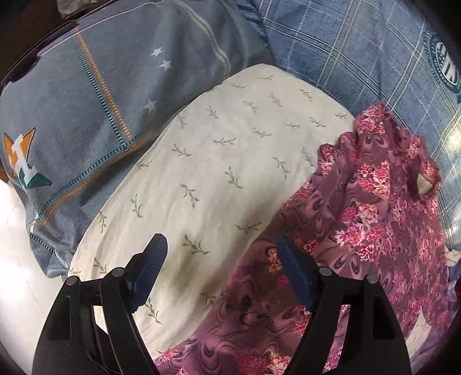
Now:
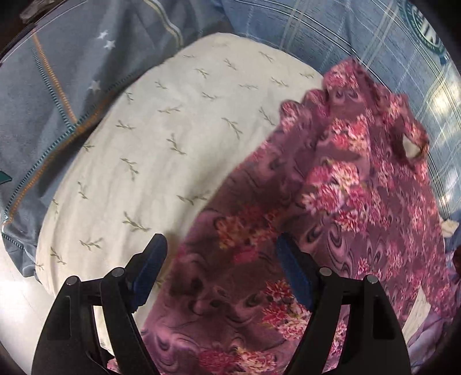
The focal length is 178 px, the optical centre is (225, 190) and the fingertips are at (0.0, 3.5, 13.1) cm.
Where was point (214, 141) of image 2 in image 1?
[266, 178]
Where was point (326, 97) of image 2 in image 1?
[356, 140]
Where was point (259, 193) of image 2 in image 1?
[303, 228]
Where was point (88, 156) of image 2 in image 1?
[141, 175]
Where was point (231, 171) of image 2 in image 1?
[281, 207]
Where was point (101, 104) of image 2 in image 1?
[155, 124]
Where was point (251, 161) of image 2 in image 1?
[297, 200]
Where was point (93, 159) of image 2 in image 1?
[149, 179]
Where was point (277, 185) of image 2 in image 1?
[315, 221]
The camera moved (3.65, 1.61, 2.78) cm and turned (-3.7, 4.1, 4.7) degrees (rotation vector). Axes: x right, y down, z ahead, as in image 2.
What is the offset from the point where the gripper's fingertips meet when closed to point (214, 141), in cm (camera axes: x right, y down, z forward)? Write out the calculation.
Match in image 1: (266, 178)
Lens distortion: small
With the camera's turn undone = (266, 178) rotated by (3.7, -4.1, -4.7) degrees = (251, 164)
Disparity in x = 251 - 214 = 37 px
Pixels from centre = 251 - 225 = 26 px
Depth = (focal length * move right - pixels from centre * move ahead) / disparity = (178 * 3.65 - 26 * 2.78) / 37 = (649.7 - 72.28) / 37 = 577.42 / 37 = 15.6 cm
Right of the camera = (x - centre x) * depth / focal length = (214 - 225) * 15.6 / 178 = -1.0 cm
Down from the camera = (y - centre y) * depth / focal length = (141 - 190) * 15.6 / 178 = -4.3 cm
Offset = (right, down, depth) - fingertips = (-1.0, -4.3, 15.6) - (0.0, 3.5, 13.1) = (-1.0, -7.8, 2.5) cm
Would closing now pinch that exact spot? no
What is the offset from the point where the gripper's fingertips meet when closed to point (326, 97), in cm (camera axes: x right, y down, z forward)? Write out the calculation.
Match in image 1: (356, 140)
Lens distortion: too large to triangulate
Depth ~ 17.1 cm
Right of the camera ~ 12.5 cm
Down from the camera ~ -11.4 cm
Offset = (right, down, depth) - fingertips = (12.5, -11.4, 17.1) - (0.0, 3.5, 13.1) = (12.5, -14.9, 4.0) cm
Would closing now pinch that exact spot? no
